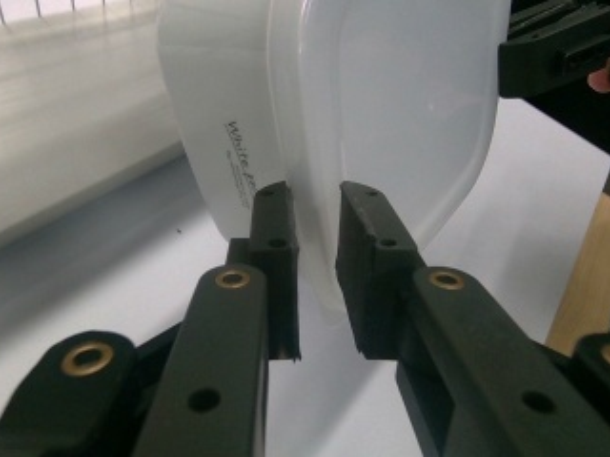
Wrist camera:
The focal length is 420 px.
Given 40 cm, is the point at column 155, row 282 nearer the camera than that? yes
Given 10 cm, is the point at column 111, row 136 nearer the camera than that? no
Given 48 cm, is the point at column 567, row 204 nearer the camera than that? yes
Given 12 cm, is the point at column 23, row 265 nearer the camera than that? no
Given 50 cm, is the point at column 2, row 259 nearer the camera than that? yes
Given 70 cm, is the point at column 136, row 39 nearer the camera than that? yes
